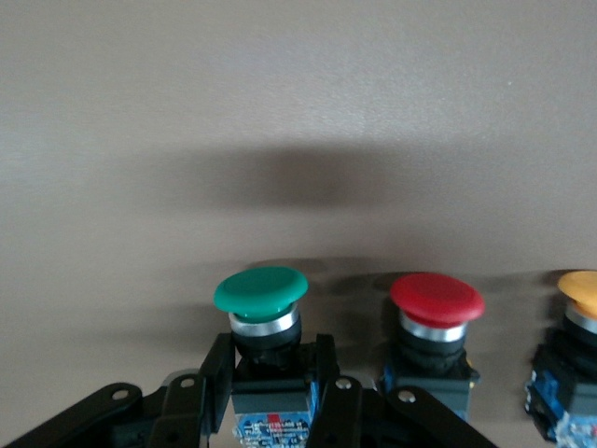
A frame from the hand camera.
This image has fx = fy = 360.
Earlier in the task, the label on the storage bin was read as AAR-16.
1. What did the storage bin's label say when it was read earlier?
AAR-16
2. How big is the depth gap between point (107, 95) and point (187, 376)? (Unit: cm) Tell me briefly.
It's 5.0 cm farther away.
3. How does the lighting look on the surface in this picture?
The lighting is fairly dim and soft, with blurry shadows falling across the surface.
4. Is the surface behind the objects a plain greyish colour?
Yes, the surface is a plain greyish colour.
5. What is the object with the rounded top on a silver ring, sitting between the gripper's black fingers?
A green push button
